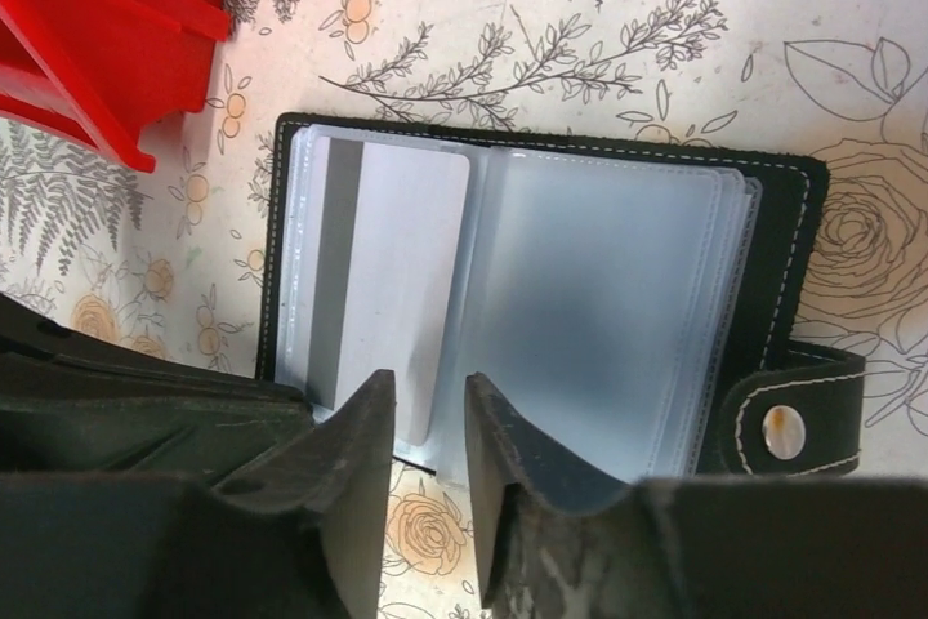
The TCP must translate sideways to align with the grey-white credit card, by 0.008 metres to the left.
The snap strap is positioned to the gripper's right.
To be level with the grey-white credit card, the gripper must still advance 0.034 metres.
